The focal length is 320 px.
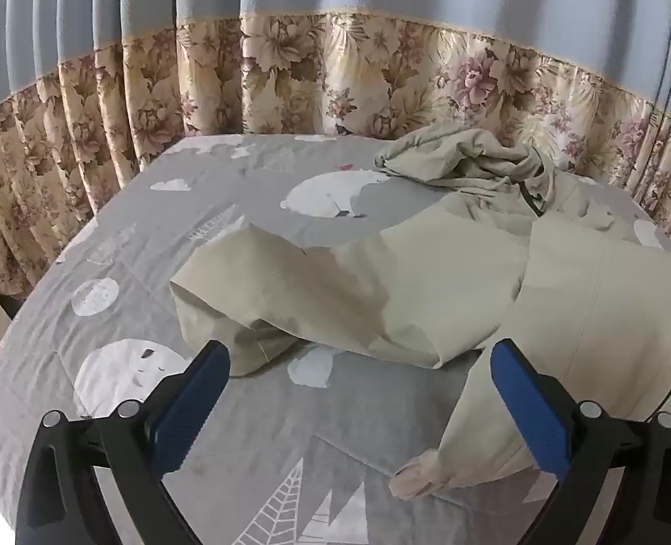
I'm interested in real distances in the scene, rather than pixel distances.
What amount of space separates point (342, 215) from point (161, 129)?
0.551 meters

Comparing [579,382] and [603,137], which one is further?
[603,137]

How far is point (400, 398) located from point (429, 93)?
616 mm

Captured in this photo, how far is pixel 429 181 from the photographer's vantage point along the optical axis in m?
0.415

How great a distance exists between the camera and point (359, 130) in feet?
1.854

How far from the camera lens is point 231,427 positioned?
18.9cm

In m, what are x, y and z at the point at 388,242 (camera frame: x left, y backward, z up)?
(-0.048, -0.284, 0.027)

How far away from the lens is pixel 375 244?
28.0cm

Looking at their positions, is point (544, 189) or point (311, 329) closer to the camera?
point (311, 329)

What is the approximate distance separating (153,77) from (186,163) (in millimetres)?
290

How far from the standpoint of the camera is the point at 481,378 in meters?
0.125

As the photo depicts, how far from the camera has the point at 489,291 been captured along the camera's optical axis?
195 millimetres

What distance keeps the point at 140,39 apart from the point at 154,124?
21.0cm

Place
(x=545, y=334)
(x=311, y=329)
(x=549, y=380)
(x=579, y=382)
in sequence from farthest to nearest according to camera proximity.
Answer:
(x=311, y=329) > (x=545, y=334) > (x=579, y=382) > (x=549, y=380)

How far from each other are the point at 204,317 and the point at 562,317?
221 millimetres

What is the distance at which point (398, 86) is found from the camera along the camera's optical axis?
552 millimetres

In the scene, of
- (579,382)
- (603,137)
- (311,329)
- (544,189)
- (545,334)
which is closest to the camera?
(579,382)

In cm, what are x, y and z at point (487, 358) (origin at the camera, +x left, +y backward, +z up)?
(-7.1, -13.4, -4.2)

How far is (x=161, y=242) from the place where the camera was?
1.070ft

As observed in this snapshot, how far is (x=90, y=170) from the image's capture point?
629mm

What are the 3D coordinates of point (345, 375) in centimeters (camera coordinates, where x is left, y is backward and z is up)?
(-0.7, -22.2, -7.5)

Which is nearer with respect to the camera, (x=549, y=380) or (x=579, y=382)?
(x=549, y=380)

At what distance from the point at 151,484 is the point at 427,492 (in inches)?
4.97
